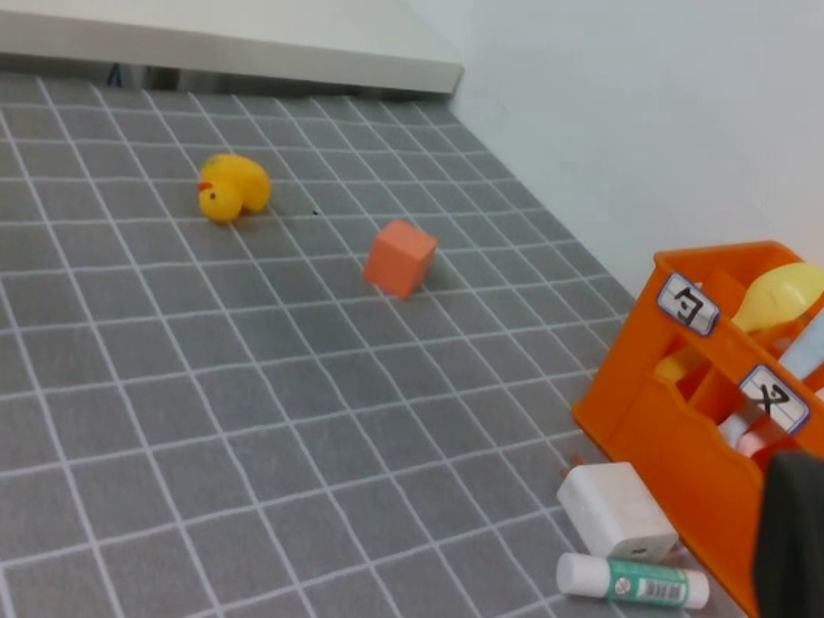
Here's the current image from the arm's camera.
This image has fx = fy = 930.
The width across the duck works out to 5.0 cm.
